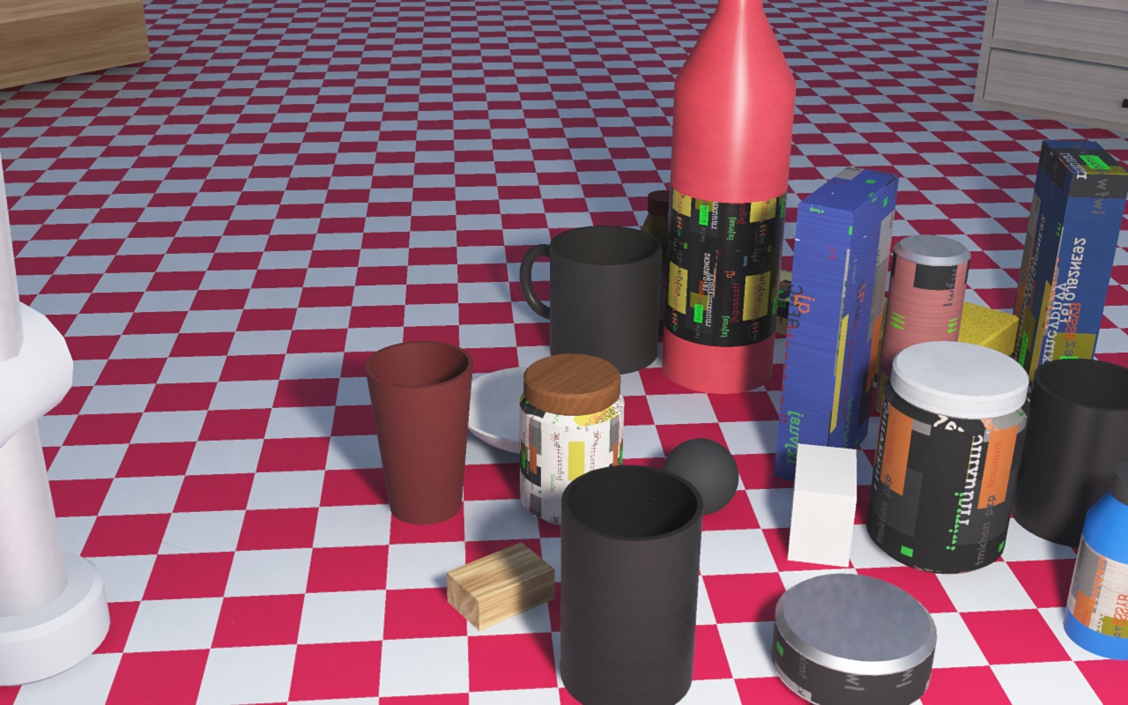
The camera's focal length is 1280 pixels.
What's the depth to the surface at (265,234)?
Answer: The z-distance from the camera to the surface at (265,234) is 51.3 inches.
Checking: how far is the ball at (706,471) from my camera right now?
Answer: From the lens, the ball at (706,471) is about 31.8 inches away.
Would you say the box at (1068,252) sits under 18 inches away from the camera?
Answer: no
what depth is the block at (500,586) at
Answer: The block at (500,586) is at a depth of 28.6 inches.
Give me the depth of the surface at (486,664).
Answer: Measured from the camera, the surface at (486,664) is 27.5 inches away.
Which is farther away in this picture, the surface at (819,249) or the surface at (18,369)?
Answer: Ranking the surface at (819,249) and the surface at (18,369) by depth, the farther comes out as the surface at (819,249).
